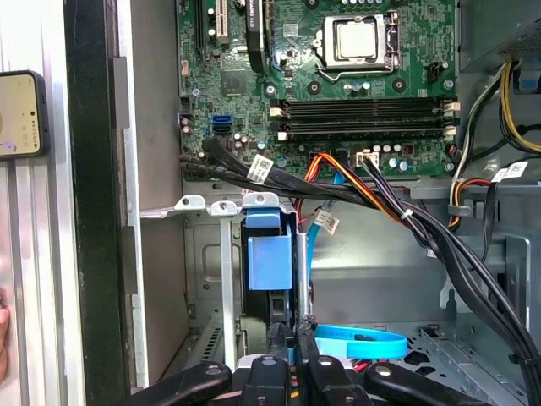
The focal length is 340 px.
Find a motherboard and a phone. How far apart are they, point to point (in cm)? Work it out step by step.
Motherboard: pixel (288, 79), depth ≈ 29.5 cm
Phone: pixel (23, 101), depth ≈ 30.5 cm
Offset in the image plane ≈ 24.5 cm
Depth offset = 30.5 − 29.5 = 1.0 cm
Straight-line distance = √(offset in the image plane² + depth offset²) = √(24.5² + 1.0²) = 24.5 cm
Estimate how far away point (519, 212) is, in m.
0.221
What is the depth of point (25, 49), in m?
0.315
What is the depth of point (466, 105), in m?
0.301
